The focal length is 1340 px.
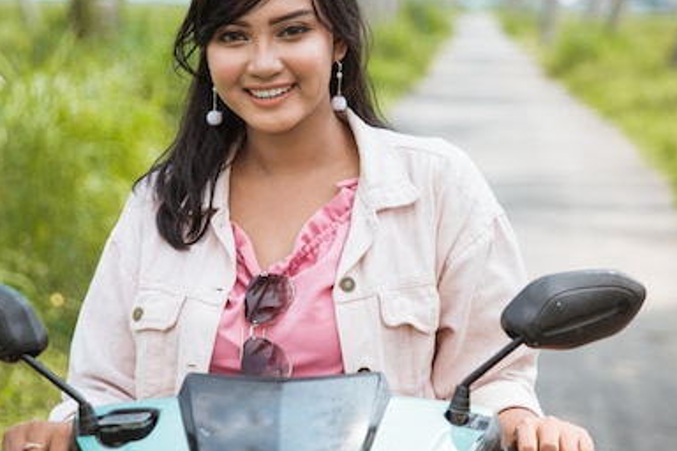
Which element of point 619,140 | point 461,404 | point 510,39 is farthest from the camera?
point 510,39

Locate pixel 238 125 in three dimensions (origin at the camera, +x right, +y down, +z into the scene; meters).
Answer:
(-0.19, -0.19, 2.50)

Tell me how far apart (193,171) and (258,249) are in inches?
8.0

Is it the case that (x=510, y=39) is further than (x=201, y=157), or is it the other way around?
(x=510, y=39)

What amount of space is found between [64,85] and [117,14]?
317 centimetres

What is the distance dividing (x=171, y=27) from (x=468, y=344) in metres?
8.90

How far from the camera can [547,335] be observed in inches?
70.4

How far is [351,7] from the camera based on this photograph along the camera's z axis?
233cm

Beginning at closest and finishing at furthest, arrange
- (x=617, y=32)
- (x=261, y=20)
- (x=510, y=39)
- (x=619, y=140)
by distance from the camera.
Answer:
(x=261, y=20) < (x=619, y=140) < (x=617, y=32) < (x=510, y=39)

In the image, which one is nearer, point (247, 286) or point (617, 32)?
point (247, 286)

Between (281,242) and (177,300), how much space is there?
0.70 feet

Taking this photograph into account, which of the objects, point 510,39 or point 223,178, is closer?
point 223,178

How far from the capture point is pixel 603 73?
25264 millimetres

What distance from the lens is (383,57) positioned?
988 inches

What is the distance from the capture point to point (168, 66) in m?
9.70

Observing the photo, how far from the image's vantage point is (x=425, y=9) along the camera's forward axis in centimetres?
4191

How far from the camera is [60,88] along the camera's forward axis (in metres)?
7.25

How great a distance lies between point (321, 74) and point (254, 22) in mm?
147

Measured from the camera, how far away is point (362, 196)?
227 cm

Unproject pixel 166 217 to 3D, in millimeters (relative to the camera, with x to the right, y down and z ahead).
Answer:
(-296, -14, 2294)

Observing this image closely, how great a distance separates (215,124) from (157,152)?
5614mm

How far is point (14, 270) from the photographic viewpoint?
224 inches

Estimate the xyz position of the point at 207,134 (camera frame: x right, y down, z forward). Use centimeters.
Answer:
(-24, -17, 247)
